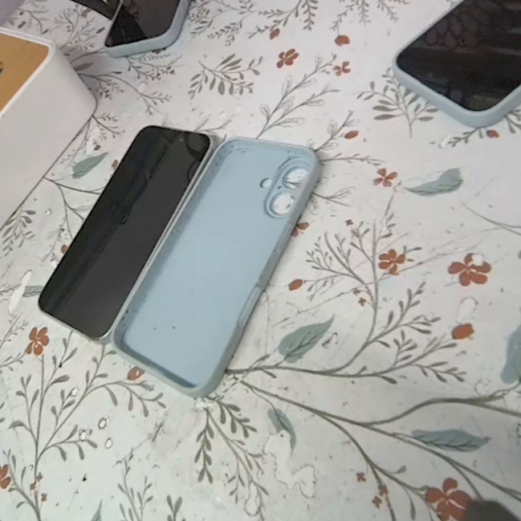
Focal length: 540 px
Q1. How long is the phone case @ (195, 296) at its longest point (cm)? Round it.
A1. 15 centimetres

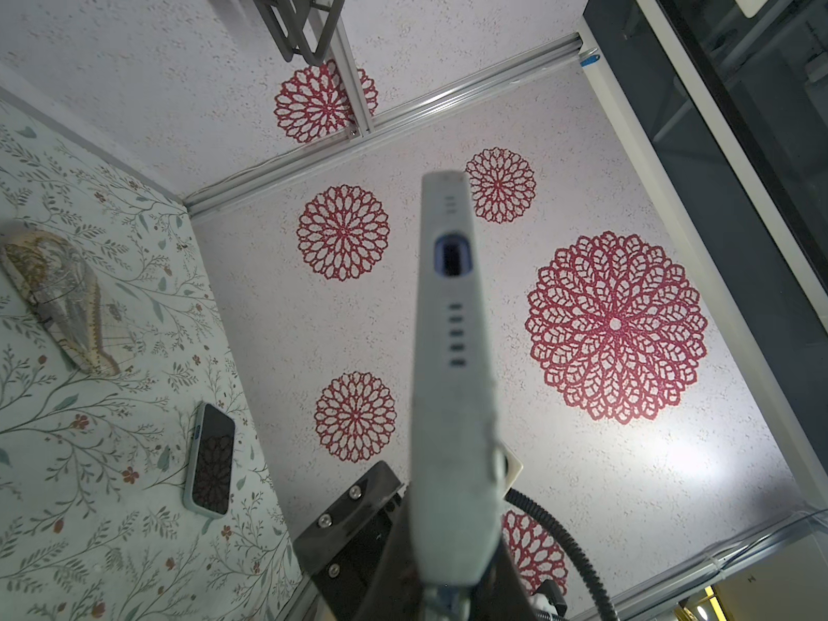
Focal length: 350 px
Q2. How long is the phone at its longest point (cm)? Round it.
A2. 15 centimetres

